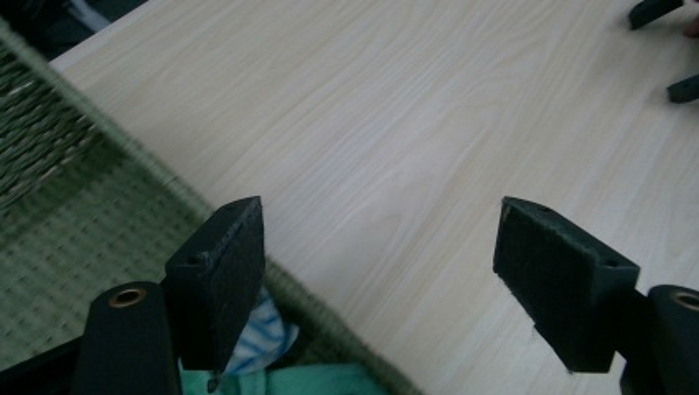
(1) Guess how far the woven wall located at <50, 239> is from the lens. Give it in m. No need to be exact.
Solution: Approximately 0.26 m.
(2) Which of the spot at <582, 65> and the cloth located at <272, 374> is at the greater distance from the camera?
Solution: The spot at <582, 65>.
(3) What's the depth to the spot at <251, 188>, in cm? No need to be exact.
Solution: Approximately 28 cm.
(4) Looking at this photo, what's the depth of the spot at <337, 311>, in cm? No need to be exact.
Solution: Approximately 24 cm.
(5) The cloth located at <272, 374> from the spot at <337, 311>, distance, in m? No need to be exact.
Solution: Approximately 0.05 m.
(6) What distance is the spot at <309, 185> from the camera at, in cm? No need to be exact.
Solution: Approximately 28 cm.
